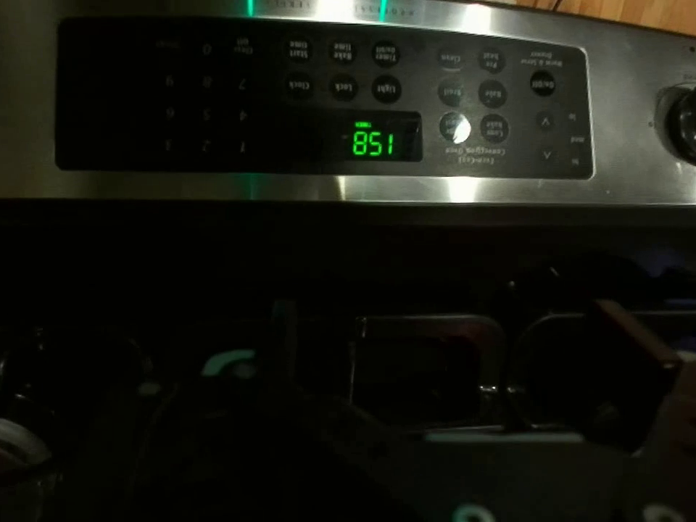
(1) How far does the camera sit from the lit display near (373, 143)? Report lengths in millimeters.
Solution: 307 millimeters.
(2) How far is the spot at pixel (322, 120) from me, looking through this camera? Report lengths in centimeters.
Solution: 30 centimeters.
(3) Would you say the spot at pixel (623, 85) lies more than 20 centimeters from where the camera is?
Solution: Yes.
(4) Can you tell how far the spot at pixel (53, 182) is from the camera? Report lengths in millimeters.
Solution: 275 millimeters.
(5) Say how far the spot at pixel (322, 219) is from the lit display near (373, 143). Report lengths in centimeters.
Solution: 5 centimeters.
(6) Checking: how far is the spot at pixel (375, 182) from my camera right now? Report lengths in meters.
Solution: 0.31 meters.
